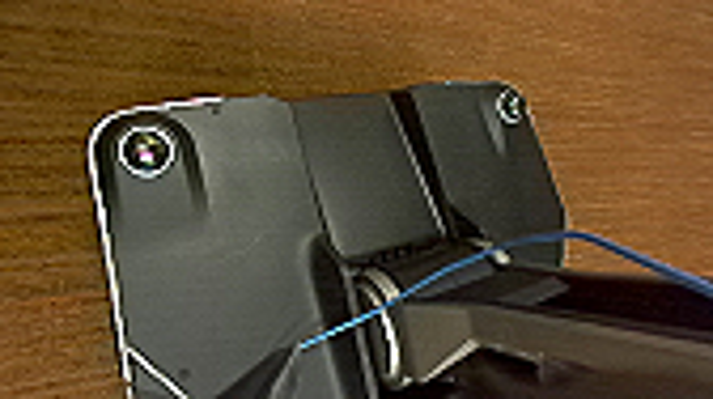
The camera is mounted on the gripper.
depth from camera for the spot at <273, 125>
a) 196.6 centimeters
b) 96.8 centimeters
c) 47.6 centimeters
c
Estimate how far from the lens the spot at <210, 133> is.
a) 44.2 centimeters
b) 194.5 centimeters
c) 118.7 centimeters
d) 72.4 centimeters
a
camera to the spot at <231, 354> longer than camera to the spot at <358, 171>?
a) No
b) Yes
a
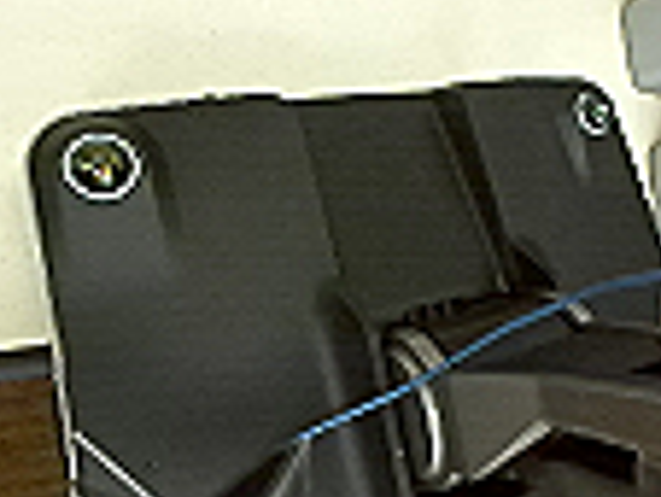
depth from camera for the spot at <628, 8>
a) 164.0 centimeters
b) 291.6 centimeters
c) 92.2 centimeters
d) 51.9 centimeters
c
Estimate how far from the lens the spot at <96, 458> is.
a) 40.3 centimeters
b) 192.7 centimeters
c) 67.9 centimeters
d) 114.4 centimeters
a
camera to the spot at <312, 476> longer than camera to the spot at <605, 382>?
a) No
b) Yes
b
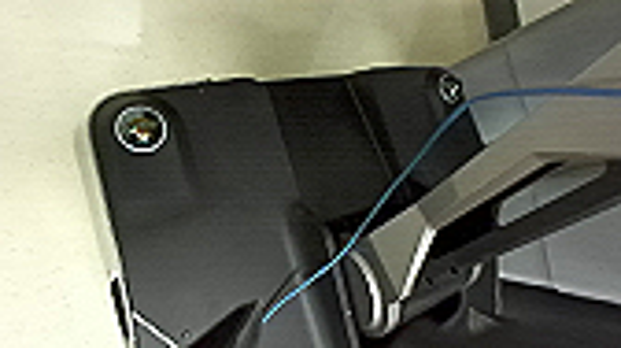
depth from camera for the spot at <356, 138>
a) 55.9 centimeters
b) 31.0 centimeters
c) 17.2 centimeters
a
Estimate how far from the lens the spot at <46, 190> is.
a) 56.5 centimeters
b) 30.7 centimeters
a
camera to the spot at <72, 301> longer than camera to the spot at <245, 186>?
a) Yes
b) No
a
